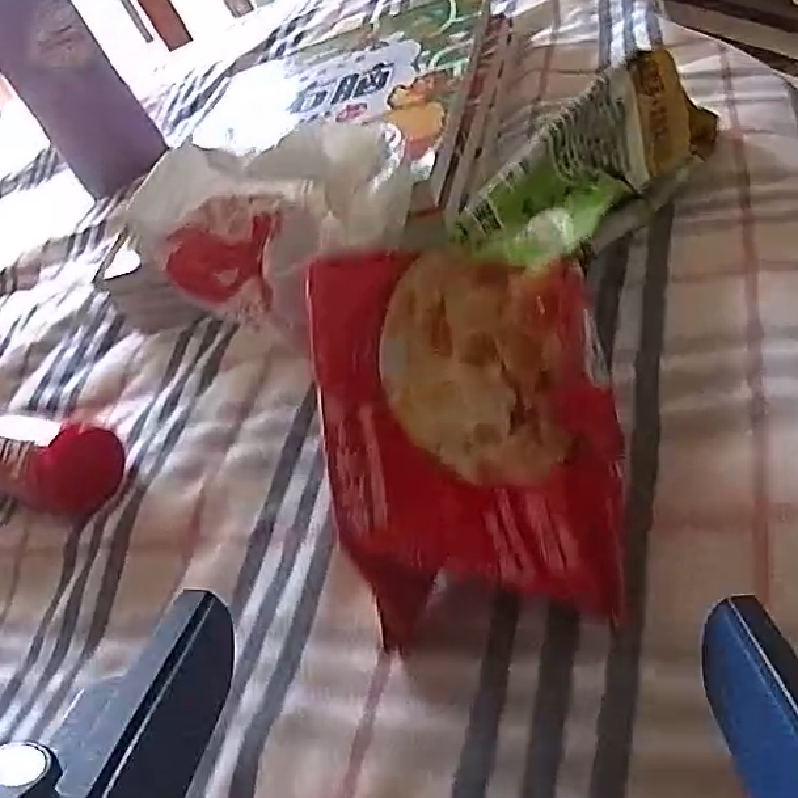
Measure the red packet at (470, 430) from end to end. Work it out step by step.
Actual span ~ 6.6 cm
Endpoints: (446, 252), (491, 582)
Span in pixels = sqrt((491 - 446)**2 + (582 - 252)**2) = 333 px
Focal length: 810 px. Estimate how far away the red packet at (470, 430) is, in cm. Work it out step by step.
Distance = focal length * actual span / span in pixels = 810 * 6.6 / 333 = 16.1 cm
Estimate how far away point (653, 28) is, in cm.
31.7
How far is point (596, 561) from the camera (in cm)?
15.0
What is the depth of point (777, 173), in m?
0.230
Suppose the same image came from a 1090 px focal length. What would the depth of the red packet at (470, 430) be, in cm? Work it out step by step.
Distance = focal length * actual span / span in pixels = 1090 * 6.6 / 333 = 21.6 cm
